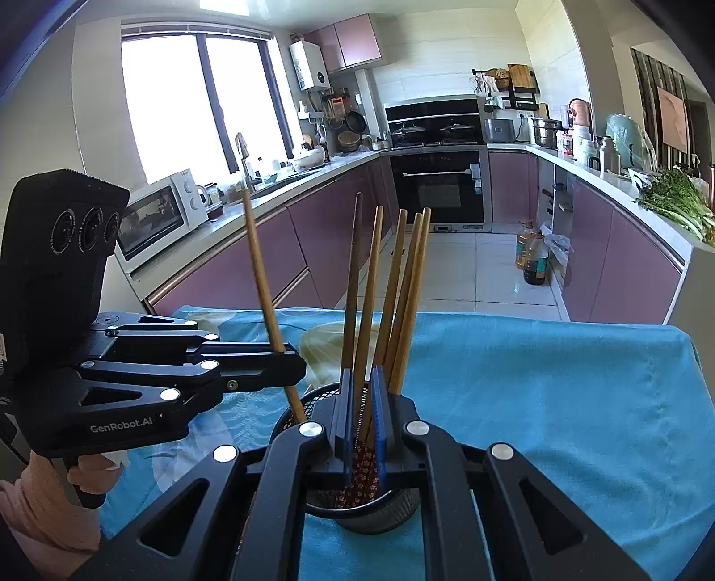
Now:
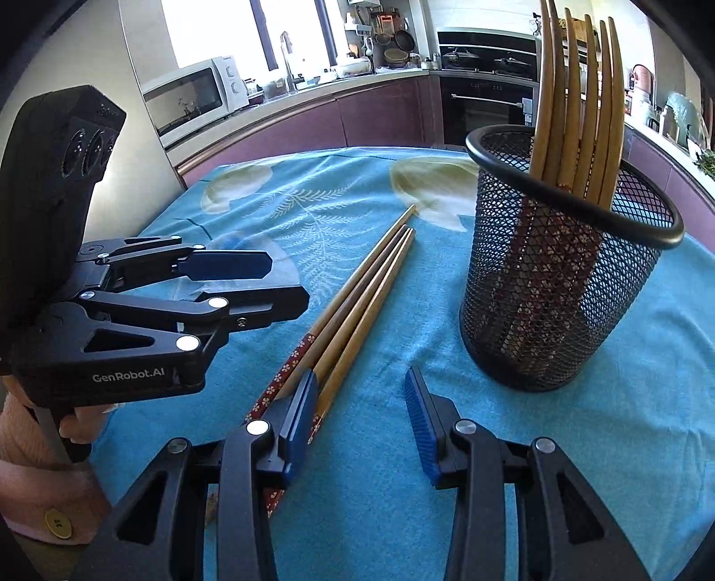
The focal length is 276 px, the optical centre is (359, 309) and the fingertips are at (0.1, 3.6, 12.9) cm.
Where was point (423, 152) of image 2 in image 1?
[329, 314]
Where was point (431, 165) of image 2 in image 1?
[330, 336]
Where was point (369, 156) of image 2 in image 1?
[287, 325]
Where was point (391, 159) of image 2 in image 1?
[302, 329]
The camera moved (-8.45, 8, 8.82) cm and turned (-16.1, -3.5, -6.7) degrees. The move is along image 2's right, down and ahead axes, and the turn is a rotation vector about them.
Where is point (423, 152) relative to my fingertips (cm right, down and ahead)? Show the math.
Same point in image 1: (329, 314)
Lens distortion: too large to triangulate
Depth ~ 26.5 cm
Right of the camera ~ 7.2 cm
Down from the camera ~ -17.5 cm
From the fingertips = (right, down, depth) - fingertips = (7.2, -17.5, 26.5) - (0.1, 3.6, 12.9) = (7.1, -21.1, 13.6) cm
Between the fingers? no
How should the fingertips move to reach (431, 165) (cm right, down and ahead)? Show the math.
Same point in image 1: (330, 336)
Lens distortion: too large to triangulate
Depth ~ 24.4 cm
Right of the camera ~ 7.3 cm
Down from the camera ~ -14.5 cm
From the fingertips = (right, down, depth) - fingertips = (7.3, -14.5, 24.4) - (0.1, 3.6, 12.9) = (7.2, -18.1, 11.5) cm
Between the fingers? no
